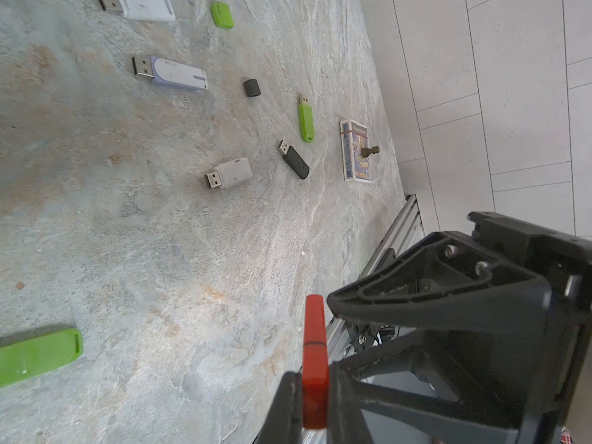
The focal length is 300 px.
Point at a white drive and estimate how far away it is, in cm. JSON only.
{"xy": [143, 6], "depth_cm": 21.6}
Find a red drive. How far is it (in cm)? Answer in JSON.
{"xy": [315, 373], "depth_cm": 8.1}
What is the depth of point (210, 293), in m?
0.25
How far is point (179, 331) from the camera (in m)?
0.22
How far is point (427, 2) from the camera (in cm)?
55.0
